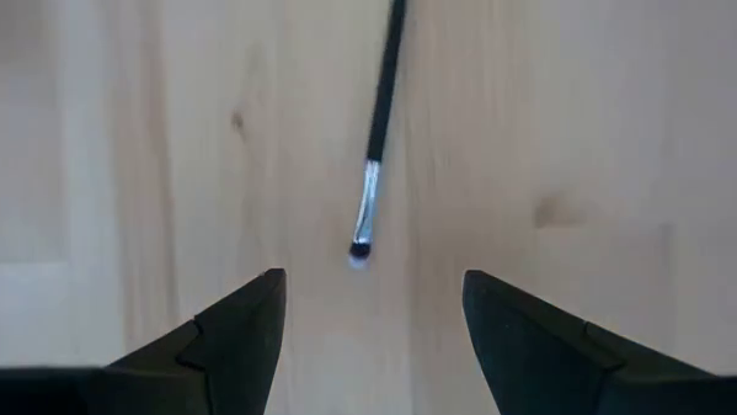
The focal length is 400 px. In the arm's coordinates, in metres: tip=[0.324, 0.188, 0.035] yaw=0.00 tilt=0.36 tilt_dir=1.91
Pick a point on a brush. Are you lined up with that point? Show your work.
Brush: pixel (363, 229)
Spot straight below the gripper: (382, 264)
Offset right in the picture ≈ -0.008 m
Offset up in the picture ≈ 0.014 m
Picture right, in the arm's axes = (cos(yaw), sin(yaw)) = (cos(0.00), sin(0.00)) = (1.000, 0.000)
Picture up, in the arm's axes = (-sin(yaw), cos(yaw)) = (0.000, 1.000)
Move = offset right × picture right + offset up × picture up = -0.008 × (1.000, 0.000) + 0.014 × (0.000, 1.000) = (-0.008, 0.014) m
New position = tip + move = (0.324, 0.188) + (-0.008, 0.014) = (0.316, 0.202) m
Distance to move = √((-0.008)² + 0.014²) = 0.016 m
Lined up (within 0.02 m)? 0.016 < 0.02, so yes
